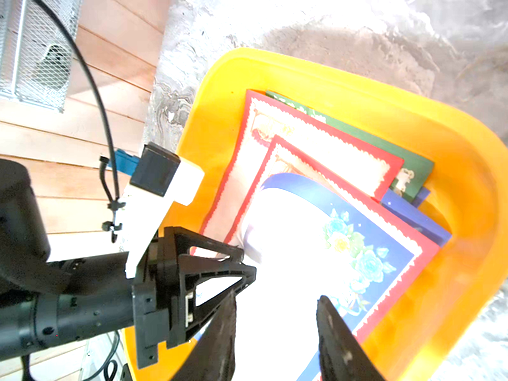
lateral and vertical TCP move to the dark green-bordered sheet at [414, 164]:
3.9 inches to the right; 1.2 inches up
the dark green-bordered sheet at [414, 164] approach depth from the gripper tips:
3.4 inches
